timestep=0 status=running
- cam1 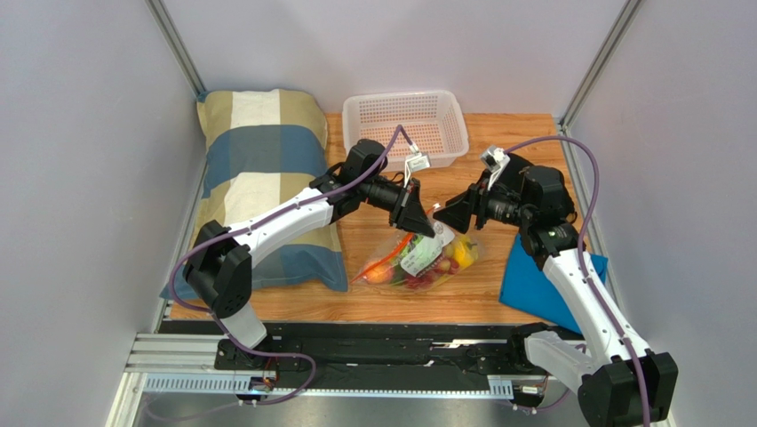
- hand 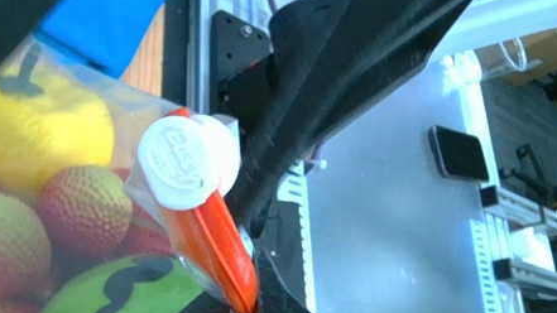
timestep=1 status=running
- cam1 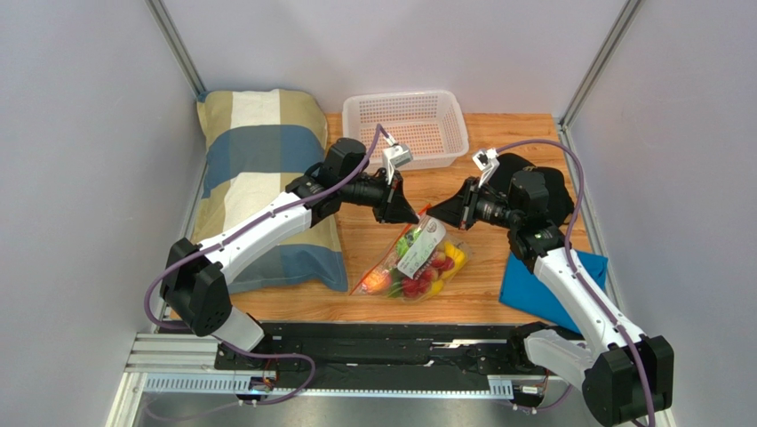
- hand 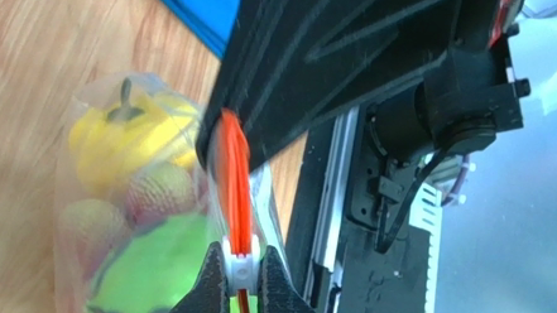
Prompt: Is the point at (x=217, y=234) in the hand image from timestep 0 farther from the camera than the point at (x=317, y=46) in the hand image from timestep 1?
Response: No.

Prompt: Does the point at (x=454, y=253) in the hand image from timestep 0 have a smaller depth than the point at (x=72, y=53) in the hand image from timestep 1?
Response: No.

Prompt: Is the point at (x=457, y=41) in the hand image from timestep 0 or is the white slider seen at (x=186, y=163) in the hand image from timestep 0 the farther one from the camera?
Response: The point at (x=457, y=41) in the hand image from timestep 0.

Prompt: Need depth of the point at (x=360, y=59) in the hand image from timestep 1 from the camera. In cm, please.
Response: 16.0 cm.

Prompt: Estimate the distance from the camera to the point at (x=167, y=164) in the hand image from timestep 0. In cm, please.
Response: 9.6 cm.

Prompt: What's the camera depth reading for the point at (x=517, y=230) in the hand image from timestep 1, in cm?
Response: 61.5 cm.

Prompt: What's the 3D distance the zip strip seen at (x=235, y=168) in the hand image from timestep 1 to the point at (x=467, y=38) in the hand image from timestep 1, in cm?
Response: 8.4 cm.

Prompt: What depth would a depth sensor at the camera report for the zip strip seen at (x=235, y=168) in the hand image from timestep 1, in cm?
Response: 13.4 cm.

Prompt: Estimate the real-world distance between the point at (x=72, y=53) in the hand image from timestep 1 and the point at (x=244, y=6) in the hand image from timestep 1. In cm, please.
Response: 29.2 cm.

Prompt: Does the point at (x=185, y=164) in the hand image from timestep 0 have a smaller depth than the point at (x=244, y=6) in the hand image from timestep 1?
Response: Yes.

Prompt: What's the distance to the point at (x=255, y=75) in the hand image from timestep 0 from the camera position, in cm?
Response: 46.7 cm.

